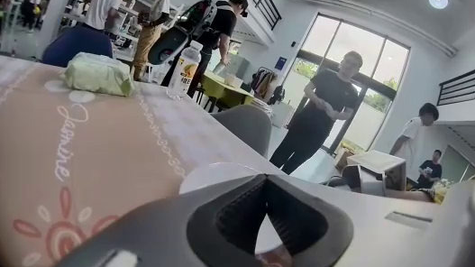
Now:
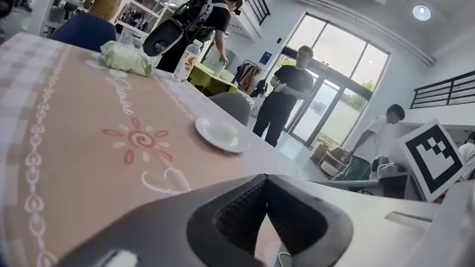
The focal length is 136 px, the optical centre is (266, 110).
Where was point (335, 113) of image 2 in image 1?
[359, 116]
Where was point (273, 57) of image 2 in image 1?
[288, 61]
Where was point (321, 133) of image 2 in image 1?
[344, 138]
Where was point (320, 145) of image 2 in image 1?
[345, 152]
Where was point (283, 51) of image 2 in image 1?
[298, 55]
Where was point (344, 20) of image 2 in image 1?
[359, 16]
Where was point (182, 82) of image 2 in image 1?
[180, 99]
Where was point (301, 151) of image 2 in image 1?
[324, 160]
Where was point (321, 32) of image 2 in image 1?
[336, 31]
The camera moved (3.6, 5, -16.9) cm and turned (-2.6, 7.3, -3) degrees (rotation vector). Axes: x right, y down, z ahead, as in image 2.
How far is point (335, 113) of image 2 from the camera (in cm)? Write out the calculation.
In image 1: (359, 116)
Lens distortion: too large to triangulate
Depth by eye ≈ 406.2 cm
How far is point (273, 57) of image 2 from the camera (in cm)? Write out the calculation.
In image 1: (288, 61)
Lens distortion: small
Corrected for the turn = (288, 61) rotated by (2.6, -7.3, 3) degrees = (273, 55)
Shift in y = 55 - 57 = -2 px, too small to triangulate
Depth by eye ≈ 442.1 cm
